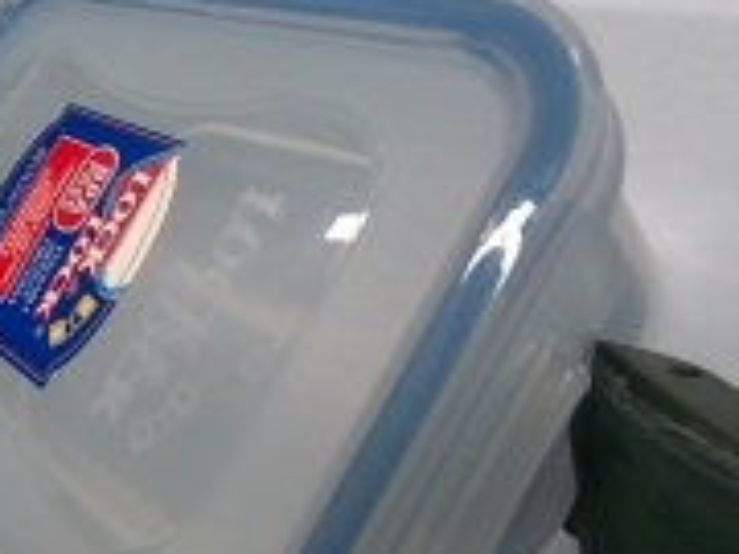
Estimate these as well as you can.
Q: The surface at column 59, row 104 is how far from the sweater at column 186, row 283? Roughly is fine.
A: I can't see the sweater here.
Q: please estimate depth for the container at column 293, row 391
Roughly is fine.
A: 89 mm
